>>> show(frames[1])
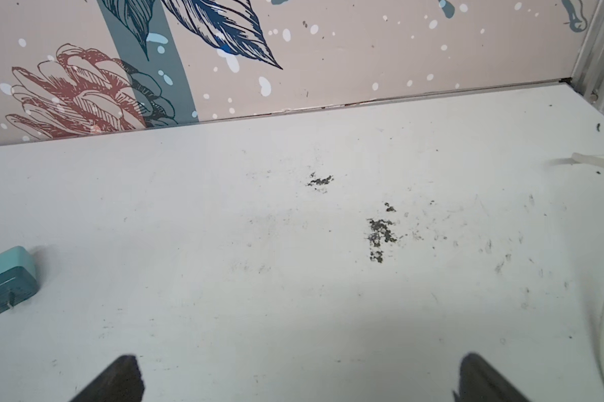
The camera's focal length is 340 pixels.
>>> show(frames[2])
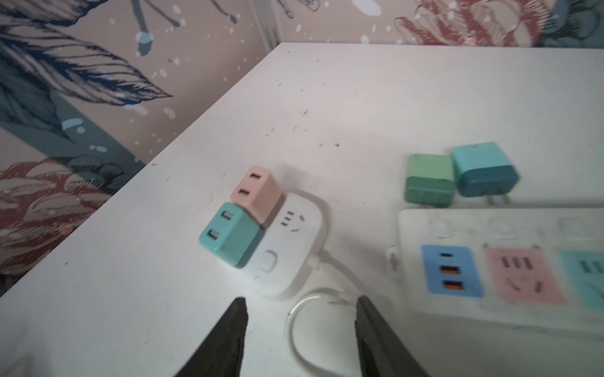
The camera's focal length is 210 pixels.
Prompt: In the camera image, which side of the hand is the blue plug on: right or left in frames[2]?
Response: right

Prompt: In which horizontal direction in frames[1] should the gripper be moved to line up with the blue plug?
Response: left

